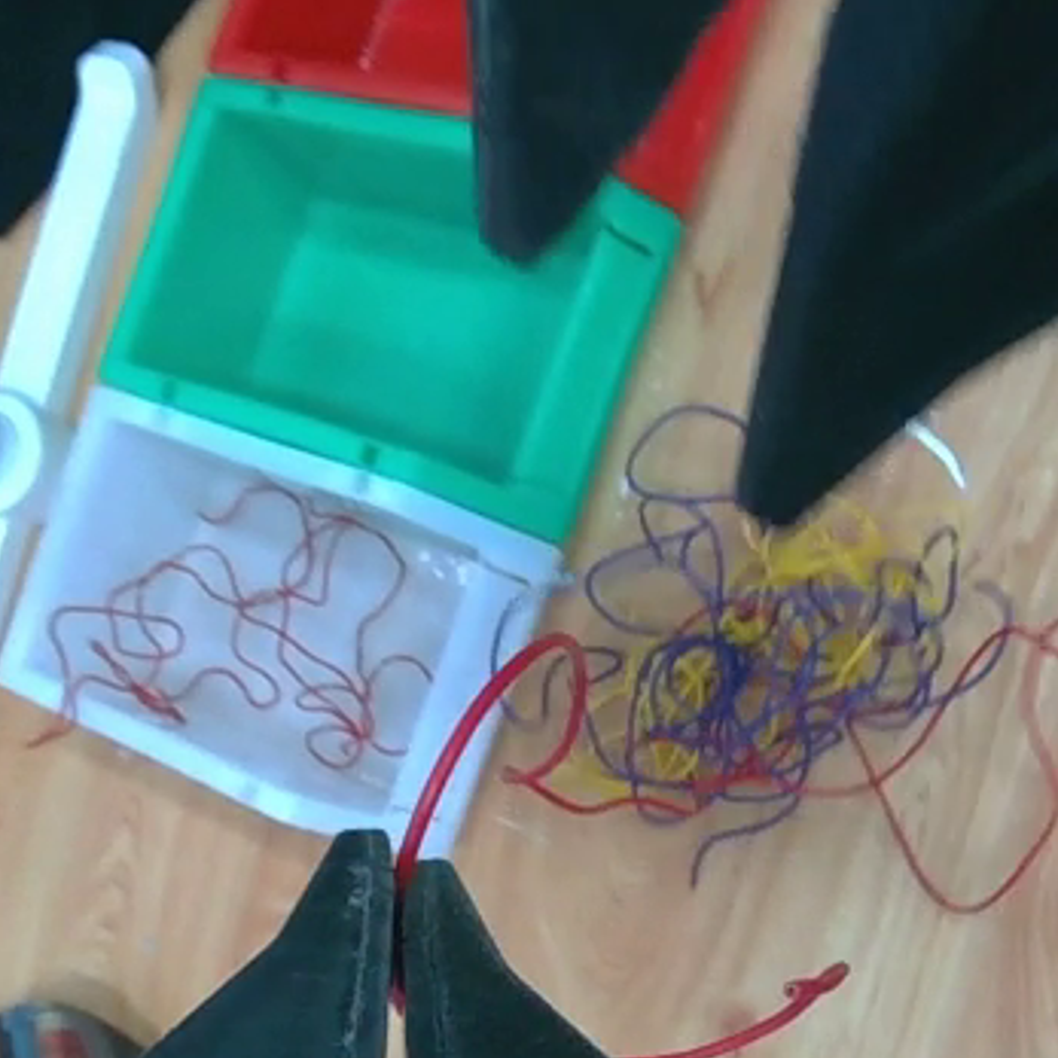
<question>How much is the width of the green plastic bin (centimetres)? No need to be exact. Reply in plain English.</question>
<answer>The estimated width of the green plastic bin is 12 cm.</answer>
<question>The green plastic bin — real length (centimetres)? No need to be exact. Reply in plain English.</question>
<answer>Measured end to end, the green plastic bin is approximately 18 cm.</answer>
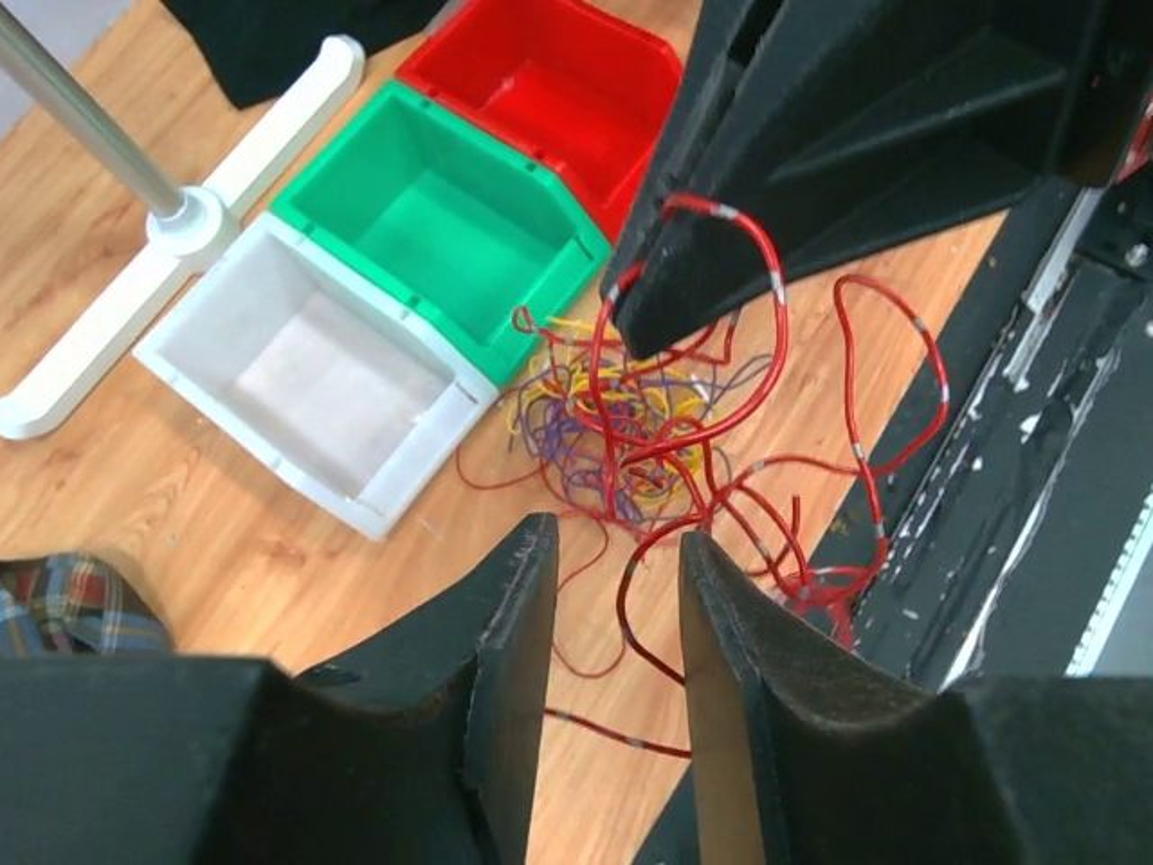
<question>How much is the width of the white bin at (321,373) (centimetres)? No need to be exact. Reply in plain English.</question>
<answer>The estimated width of the white bin at (321,373) is 12 cm.</answer>
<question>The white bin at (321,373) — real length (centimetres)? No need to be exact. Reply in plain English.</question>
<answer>Measured end to end, the white bin at (321,373) is approximately 19 cm.</answer>
